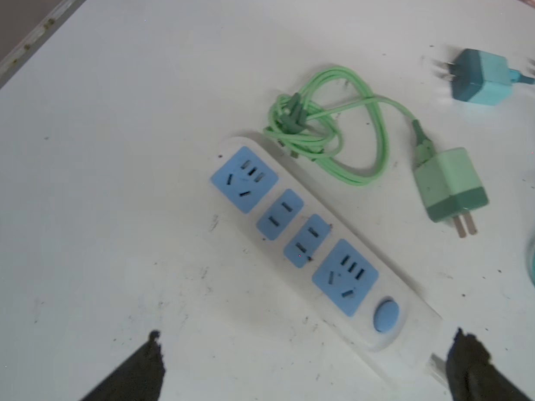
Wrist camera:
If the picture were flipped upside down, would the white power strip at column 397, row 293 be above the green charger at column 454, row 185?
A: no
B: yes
B
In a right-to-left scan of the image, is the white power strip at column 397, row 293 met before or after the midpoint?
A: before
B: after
A
